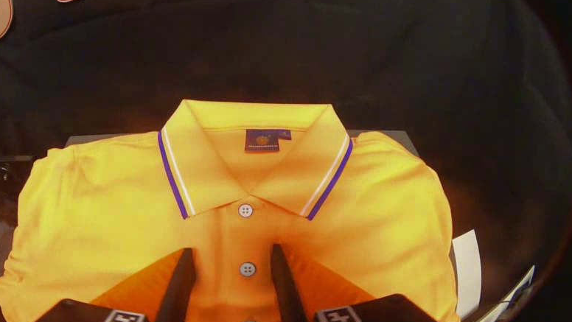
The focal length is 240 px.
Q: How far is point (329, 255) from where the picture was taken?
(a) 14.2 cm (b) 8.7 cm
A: a
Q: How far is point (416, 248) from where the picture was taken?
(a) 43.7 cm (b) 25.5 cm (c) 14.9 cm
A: c
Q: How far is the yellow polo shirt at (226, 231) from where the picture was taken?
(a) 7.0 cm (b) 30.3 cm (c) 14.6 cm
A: c
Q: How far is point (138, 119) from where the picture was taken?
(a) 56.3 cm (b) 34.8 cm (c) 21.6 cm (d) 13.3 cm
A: a
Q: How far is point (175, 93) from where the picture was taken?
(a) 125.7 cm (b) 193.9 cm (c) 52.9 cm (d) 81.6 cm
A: c
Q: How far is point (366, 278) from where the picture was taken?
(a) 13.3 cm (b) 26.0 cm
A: a
